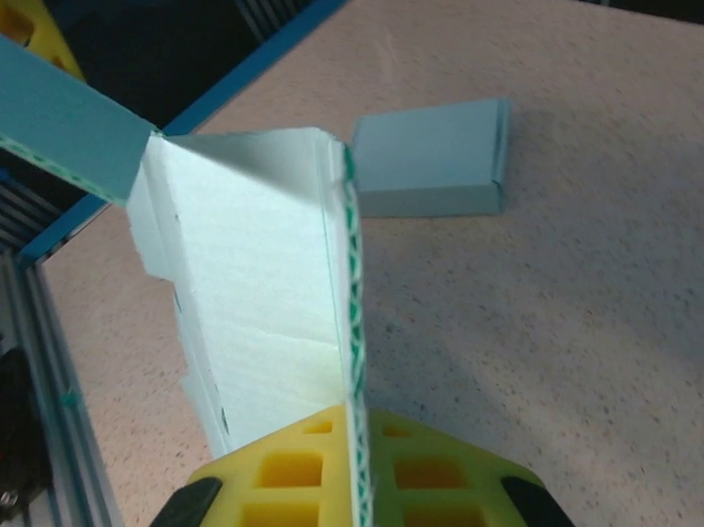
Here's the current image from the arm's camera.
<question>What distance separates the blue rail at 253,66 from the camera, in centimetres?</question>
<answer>70.5</answer>
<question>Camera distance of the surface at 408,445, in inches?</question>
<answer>2.9</answer>
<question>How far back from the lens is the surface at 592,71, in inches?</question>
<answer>17.1</answer>
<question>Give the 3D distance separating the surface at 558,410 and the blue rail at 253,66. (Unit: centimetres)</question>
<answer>66.1</answer>
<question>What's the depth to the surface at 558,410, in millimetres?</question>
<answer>295</answer>
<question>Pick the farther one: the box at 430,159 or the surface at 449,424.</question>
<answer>box at 430,159</answer>
